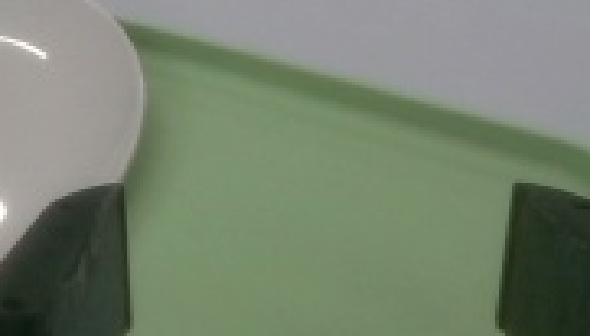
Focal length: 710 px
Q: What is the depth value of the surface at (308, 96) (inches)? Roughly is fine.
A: Looks like 12 in.
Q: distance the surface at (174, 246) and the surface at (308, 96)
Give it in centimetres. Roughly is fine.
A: 9 cm or so.
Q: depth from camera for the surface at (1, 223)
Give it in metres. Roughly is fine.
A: Estimated at 0.27 m.
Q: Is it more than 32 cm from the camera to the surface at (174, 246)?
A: no
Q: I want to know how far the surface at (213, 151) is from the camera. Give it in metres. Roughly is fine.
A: Roughly 0.29 m.
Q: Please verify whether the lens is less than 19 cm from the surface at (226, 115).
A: no
